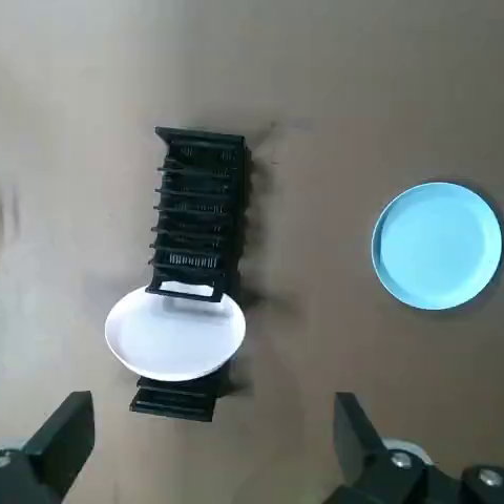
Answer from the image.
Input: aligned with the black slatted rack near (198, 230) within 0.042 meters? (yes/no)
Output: No
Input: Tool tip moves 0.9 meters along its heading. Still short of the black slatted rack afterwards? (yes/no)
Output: No
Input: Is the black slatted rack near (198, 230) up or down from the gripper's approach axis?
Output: Up
